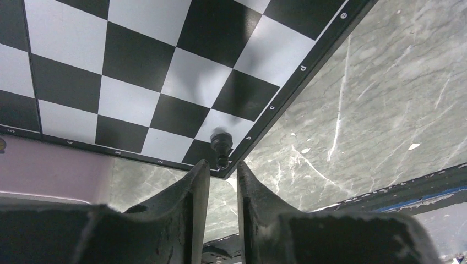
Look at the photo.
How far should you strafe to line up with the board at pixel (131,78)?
left: 5 centimetres
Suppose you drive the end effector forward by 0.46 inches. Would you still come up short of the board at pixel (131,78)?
yes
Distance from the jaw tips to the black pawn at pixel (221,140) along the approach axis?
roughly 2 centimetres
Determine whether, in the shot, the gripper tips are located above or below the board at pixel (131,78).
below
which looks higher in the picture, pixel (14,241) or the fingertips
the fingertips
